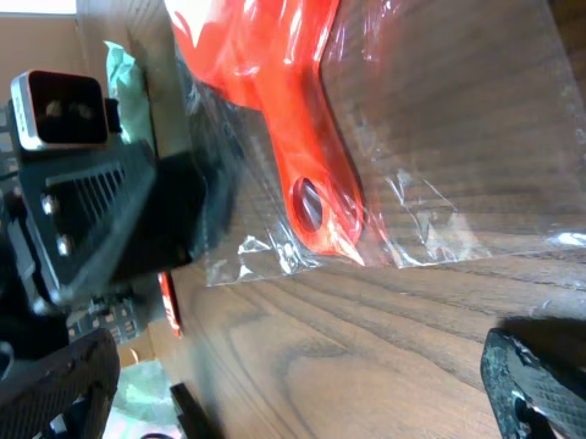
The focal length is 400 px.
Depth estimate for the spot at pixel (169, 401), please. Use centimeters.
105.1
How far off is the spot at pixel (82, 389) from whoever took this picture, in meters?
0.078
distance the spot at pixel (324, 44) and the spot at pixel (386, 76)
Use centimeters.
3.1
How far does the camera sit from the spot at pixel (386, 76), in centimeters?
10.5
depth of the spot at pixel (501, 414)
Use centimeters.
8.8
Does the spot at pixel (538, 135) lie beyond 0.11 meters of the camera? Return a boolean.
False
